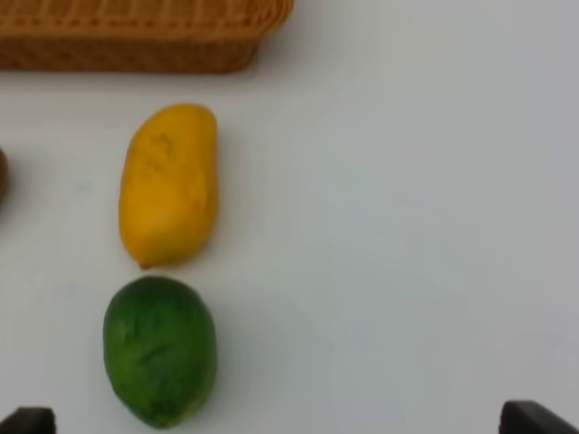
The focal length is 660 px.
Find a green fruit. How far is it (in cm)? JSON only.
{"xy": [158, 329], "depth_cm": 32.4}
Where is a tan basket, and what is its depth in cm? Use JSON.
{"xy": [126, 35], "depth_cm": 42.3}
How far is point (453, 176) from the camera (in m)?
0.44
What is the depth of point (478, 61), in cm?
49.1
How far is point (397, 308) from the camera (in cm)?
39.6
